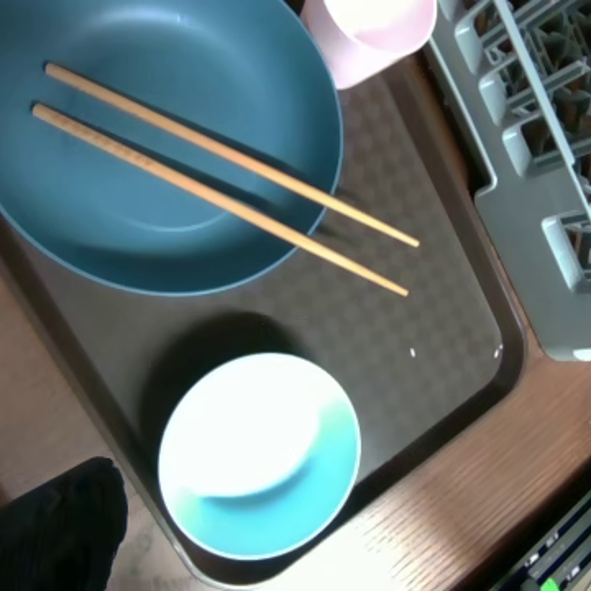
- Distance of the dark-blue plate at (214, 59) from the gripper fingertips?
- About 33.0 cm.
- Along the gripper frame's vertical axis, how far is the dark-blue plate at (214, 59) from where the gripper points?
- 5.8 cm up.
